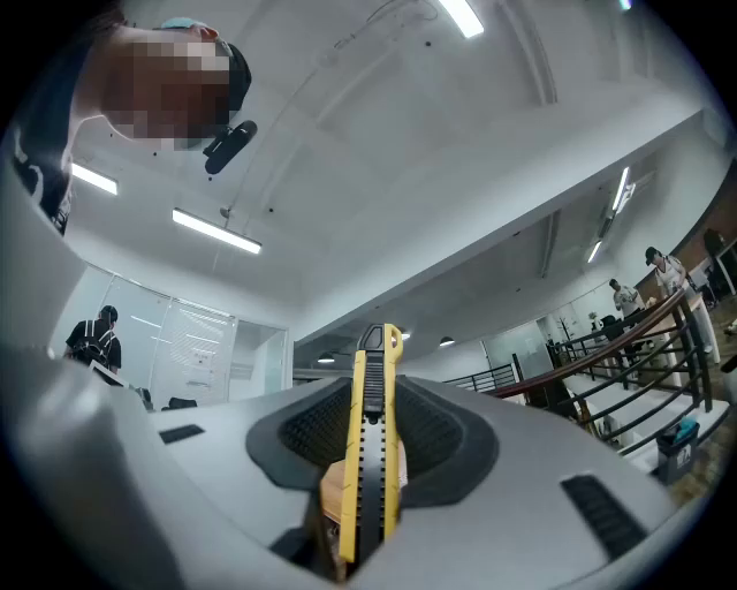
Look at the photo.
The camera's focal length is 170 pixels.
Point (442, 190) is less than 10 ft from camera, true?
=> Yes
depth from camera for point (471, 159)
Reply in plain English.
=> Close to 5.2 ft.
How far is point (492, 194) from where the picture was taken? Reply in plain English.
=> The camera is 4.4 ft from point (492, 194).
